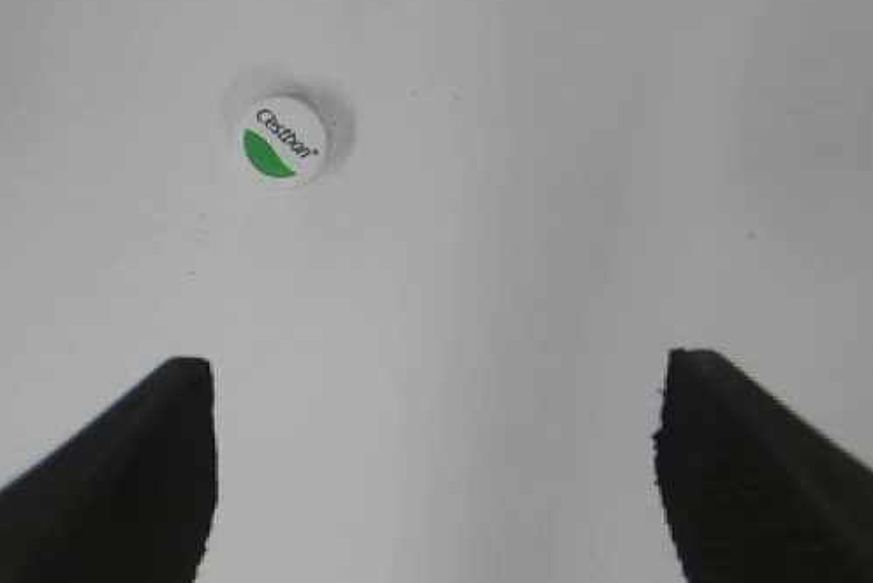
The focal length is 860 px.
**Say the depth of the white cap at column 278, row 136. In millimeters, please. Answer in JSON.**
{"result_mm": 284}

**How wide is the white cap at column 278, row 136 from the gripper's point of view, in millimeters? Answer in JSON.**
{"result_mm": 28}

